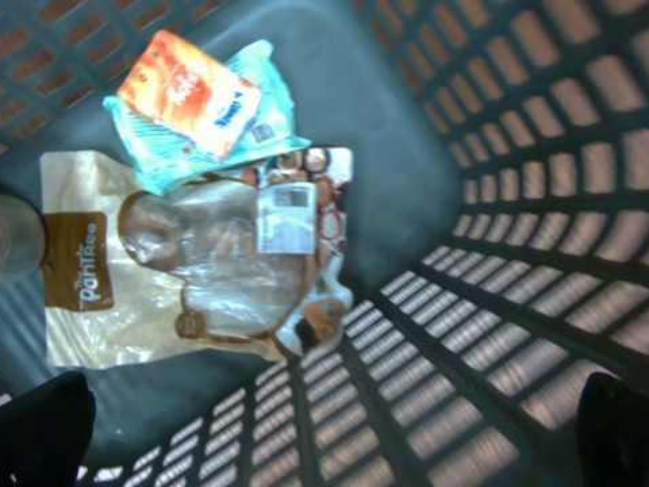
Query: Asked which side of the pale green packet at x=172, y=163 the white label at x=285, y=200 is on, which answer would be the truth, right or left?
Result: right
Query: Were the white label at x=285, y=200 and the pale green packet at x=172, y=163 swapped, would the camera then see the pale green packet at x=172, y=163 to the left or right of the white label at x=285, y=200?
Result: right
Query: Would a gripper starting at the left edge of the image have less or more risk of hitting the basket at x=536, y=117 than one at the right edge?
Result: less
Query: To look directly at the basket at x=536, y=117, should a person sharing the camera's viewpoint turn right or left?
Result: right
